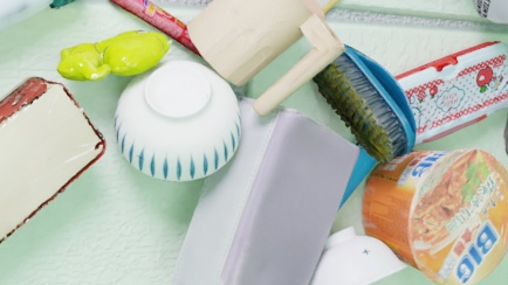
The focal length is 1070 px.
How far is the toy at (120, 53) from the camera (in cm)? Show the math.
Edges: (56, 69), (170, 46)
Actual size across the line of sight ≈ 10.5 cm
Size in pixels = √((170 - 56)² + (69 - 46)²) = 116 px
Distance = focal length · actual size / size in pixels = 1070 · 10.5 / 116 = 96.9 cm
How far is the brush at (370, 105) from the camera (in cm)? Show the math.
Edges: (336, 57), (408, 153)
Actual size across the line of sight ≈ 12.5 cm
Size in pixels = √((408 - 336)² + (153 - 57)²) = 120 px
Distance = focal length · actual size / size in pixels = 1070 · 12.5 / 120 = 111.5 cm
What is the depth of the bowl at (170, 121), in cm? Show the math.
Edges: (114, 122), (241, 122)
Actual size across the line of sight ≈ 11.5 cm
Size in pixels = 241 - 114 = 127 px
Distance = focal length · actual size / size in pixels = 1070 · 11.5 / 127 = 96.9 cm
